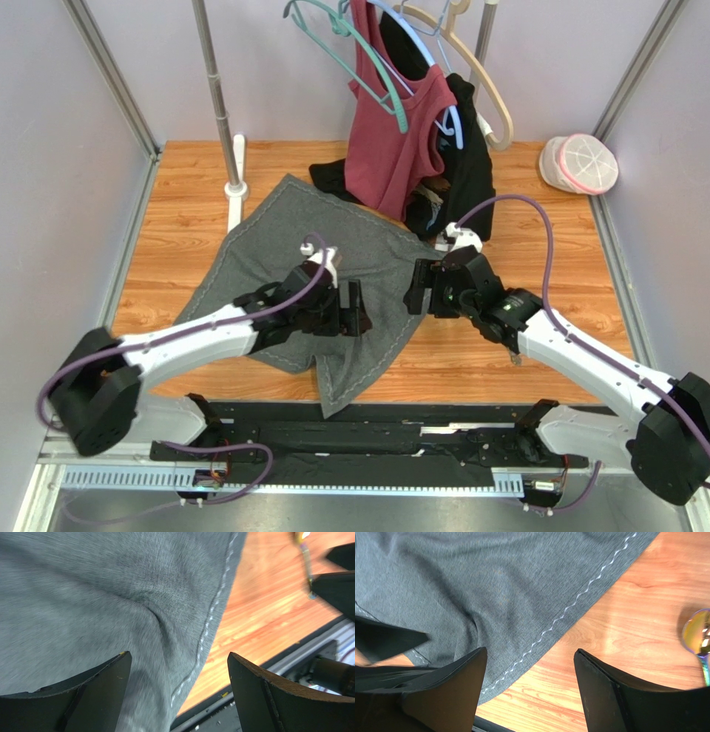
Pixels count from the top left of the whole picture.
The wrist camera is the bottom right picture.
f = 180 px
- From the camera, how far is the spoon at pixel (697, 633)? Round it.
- It's 0.18 meters away.
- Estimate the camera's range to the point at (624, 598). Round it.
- About 0.22 meters.
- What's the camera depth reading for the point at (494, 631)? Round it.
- Depth: 0.28 meters.
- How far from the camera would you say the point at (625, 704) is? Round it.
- Depth: 0.07 meters.
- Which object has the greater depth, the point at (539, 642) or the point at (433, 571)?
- I think the point at (433, 571).
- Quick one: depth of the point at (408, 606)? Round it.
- About 0.34 meters from the camera.
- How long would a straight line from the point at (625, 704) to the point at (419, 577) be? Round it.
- Estimated: 0.37 meters.
